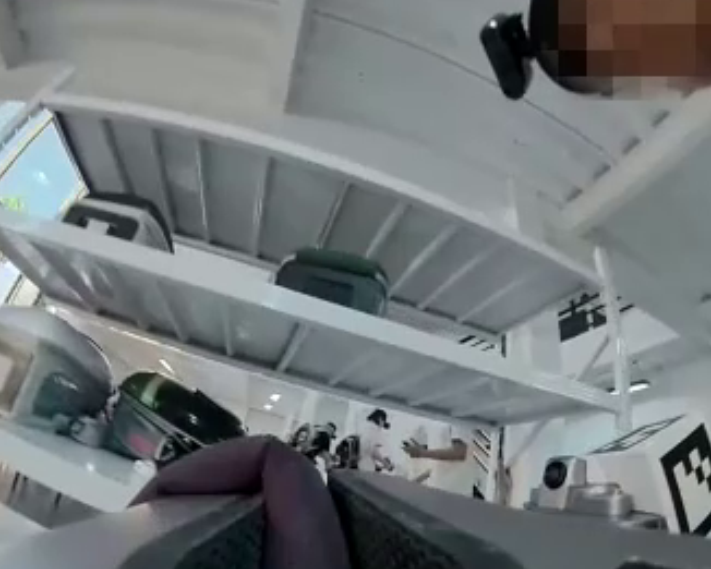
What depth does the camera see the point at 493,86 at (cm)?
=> 156.0 centimeters
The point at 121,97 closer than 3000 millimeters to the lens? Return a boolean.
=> True
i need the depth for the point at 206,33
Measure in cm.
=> 146.2 centimeters
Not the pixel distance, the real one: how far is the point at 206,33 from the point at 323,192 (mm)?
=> 1386 millimeters
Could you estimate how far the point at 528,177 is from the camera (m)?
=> 1.987 meters
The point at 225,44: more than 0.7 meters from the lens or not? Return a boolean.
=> True
